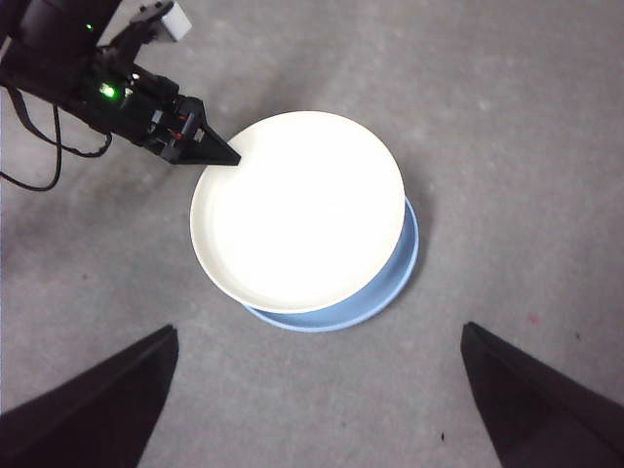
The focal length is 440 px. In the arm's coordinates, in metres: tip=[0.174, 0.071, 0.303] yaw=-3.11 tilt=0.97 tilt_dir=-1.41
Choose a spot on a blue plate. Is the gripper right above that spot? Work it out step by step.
Blue plate: at (369, 301)
Where the gripper would land: (380, 460)
Error right in the picture ~ 0.000 m
Error up in the picture ~ 0.129 m
Picture right, in the arm's axes = (cos(yaw), sin(yaw)) = (cos(-3.11), sin(-3.11)) = (-1.000, -0.032)
Picture up, in the arm's axes = (-sin(yaw), cos(yaw)) = (0.032, -1.000)
Move = error right * picture right + error up * picture up = 0.000 * (-1.000, -0.032) + 0.129 * (0.032, -1.000) = (0.004, -0.129) m
New position = tip + move = (0.174, 0.071) + (0.004, -0.129) = (0.178, -0.058) m
Distance to move = sqrt(0.004**2 + (-0.129)**2) = 0.129 m
Lined up (within 0.02 m)? 0.129 >= 0.02, so no
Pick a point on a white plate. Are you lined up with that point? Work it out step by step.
White plate: at (297, 224)
Where the gripper would land: (380, 460)
Error right in the picture ~ -0.065 m
Error up in the picture ~ 0.202 m
Picture right, in the arm's axes = (cos(yaw), sin(yaw)) = (cos(-3.11), sin(-3.11)) = (-1.000, -0.032)
Picture up, in the arm's axes = (-sin(yaw), cos(yaw)) = (0.032, -1.000)
Move = error right * picture right + error up * picture up = -0.065 * (-1.000, -0.032) + 0.202 * (0.032, -1.000) = (0.071, -0.200) m
New position = tip + move = (0.174, 0.071) + (0.071, -0.200) = (0.245, -0.129) m
Distance to move = sqrt(0.071**2 + (-0.200)**2) = 0.212 m
Lined up (within 0.02 m)? 0.212 >= 0.02, so no
